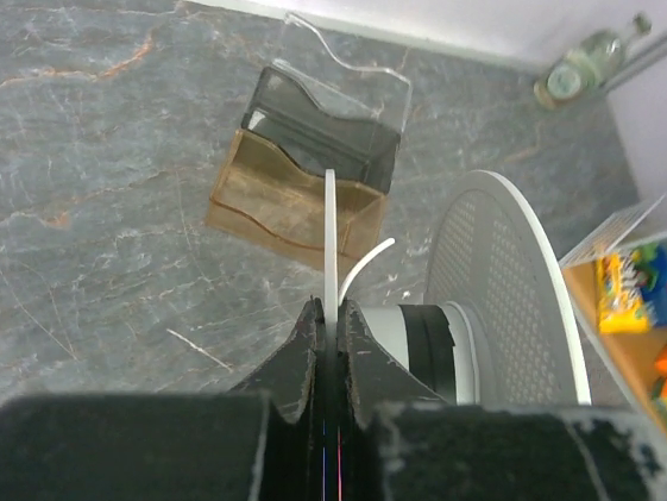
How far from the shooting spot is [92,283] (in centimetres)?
40.3

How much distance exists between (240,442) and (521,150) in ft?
2.377

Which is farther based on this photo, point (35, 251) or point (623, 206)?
point (623, 206)

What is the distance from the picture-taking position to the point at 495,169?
25.44 inches

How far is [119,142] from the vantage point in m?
0.449

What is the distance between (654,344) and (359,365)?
0.727 m

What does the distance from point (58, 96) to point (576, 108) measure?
0.749m

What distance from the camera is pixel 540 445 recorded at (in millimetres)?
31

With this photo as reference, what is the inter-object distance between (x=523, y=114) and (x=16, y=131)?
65.3cm

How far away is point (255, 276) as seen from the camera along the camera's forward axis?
46.3 centimetres

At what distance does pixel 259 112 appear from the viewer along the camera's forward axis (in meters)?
0.520

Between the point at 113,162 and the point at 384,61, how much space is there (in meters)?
0.372

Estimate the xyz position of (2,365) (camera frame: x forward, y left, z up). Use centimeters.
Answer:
(36.1, 25.7, -9.0)

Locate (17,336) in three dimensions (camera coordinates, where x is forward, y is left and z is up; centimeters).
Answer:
(37.1, 25.2, -6.8)

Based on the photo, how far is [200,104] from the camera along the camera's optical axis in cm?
49.6

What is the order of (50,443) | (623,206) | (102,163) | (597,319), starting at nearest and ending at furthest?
1. (50,443)
2. (102,163)
3. (597,319)
4. (623,206)

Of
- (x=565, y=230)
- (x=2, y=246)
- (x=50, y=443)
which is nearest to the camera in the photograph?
(x=50, y=443)

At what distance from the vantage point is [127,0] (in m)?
0.498

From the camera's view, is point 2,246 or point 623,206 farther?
point 623,206

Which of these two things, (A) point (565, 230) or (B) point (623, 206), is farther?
(B) point (623, 206)

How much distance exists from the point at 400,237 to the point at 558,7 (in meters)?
0.438

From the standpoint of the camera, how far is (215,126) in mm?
495

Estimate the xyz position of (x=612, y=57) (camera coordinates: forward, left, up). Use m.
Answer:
(0.639, -0.390, 0.269)
